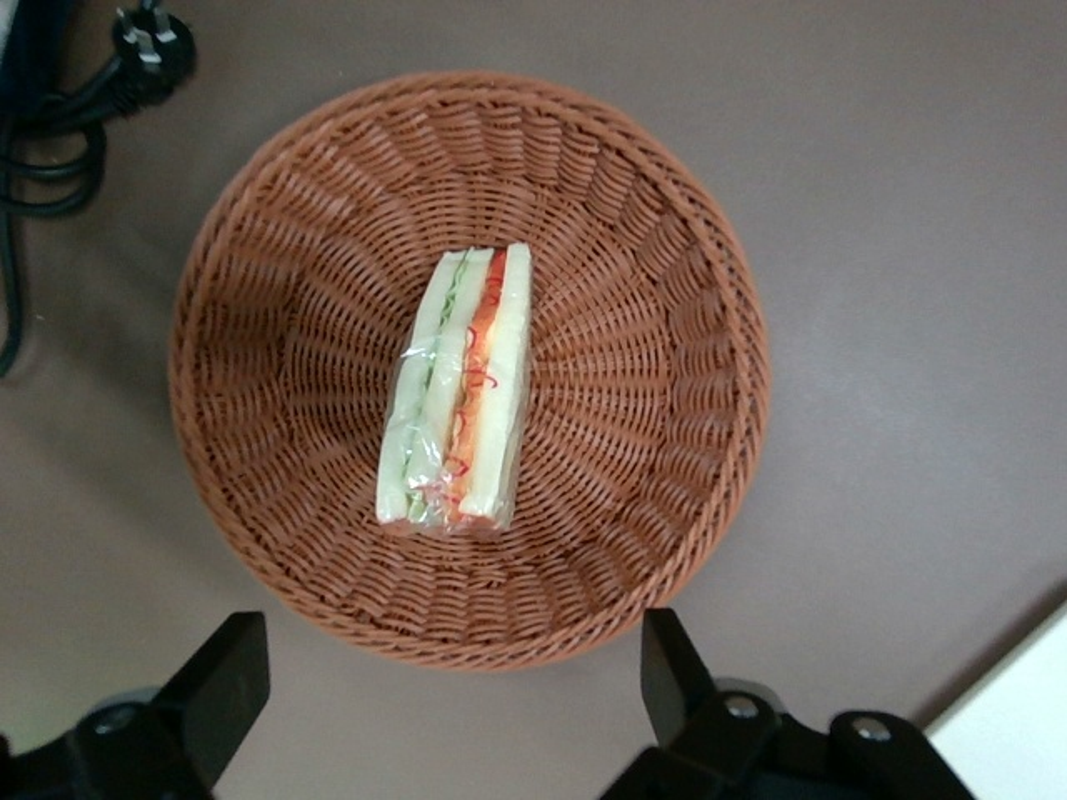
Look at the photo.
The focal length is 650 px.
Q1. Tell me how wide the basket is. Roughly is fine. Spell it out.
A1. eleven inches

